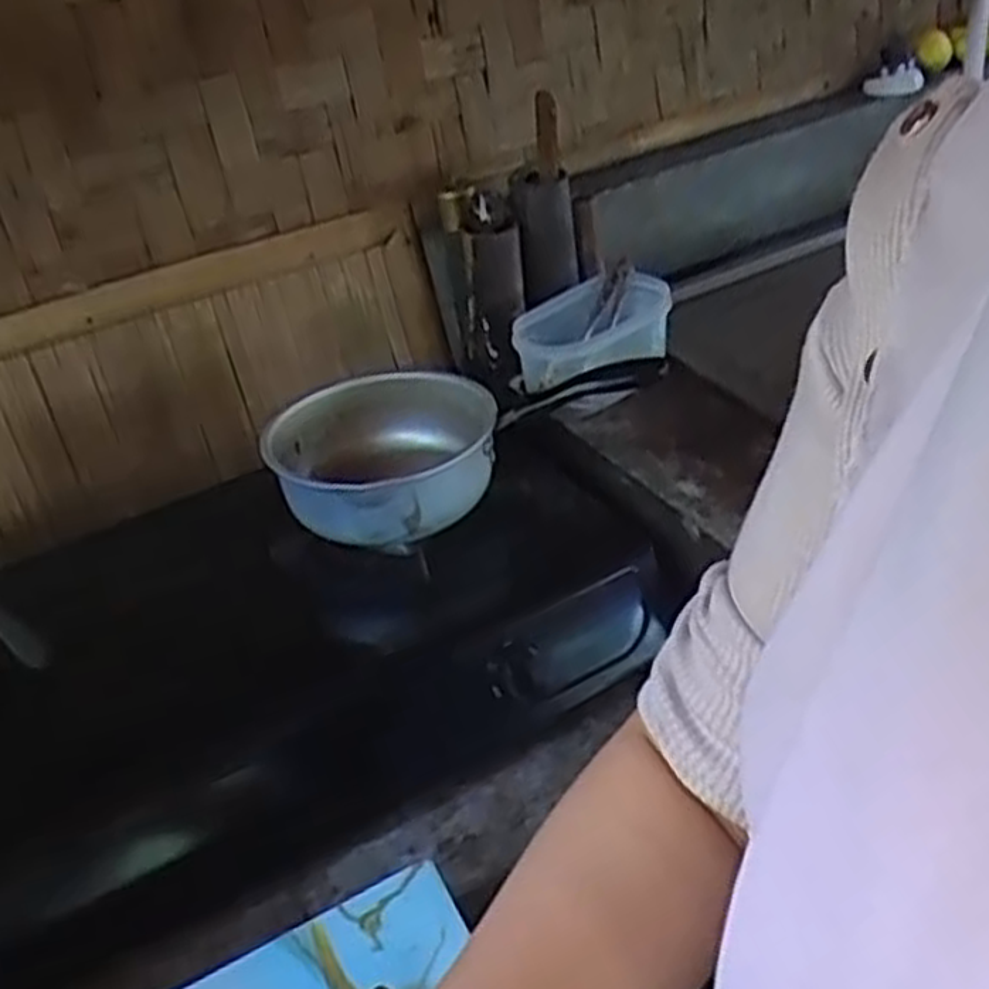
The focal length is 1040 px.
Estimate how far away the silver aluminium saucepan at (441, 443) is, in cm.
86.9
